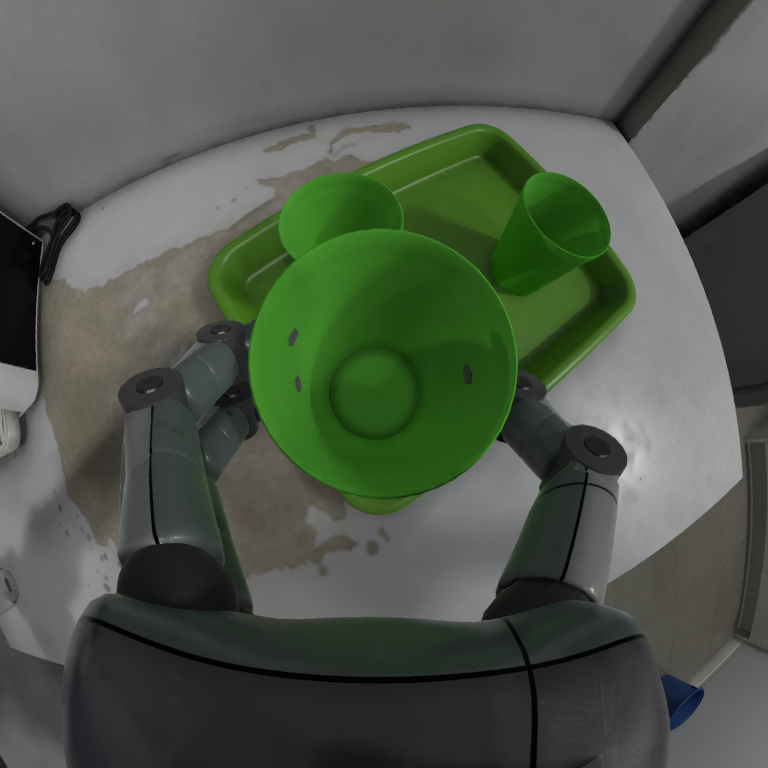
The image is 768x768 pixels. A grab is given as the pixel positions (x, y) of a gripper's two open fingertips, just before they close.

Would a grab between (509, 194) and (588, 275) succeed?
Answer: Yes

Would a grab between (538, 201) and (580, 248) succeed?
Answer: No

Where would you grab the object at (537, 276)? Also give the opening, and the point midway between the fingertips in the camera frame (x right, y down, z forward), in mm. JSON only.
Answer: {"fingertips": [[508, 194], [591, 272]], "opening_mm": 90, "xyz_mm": [131, -119, 232]}

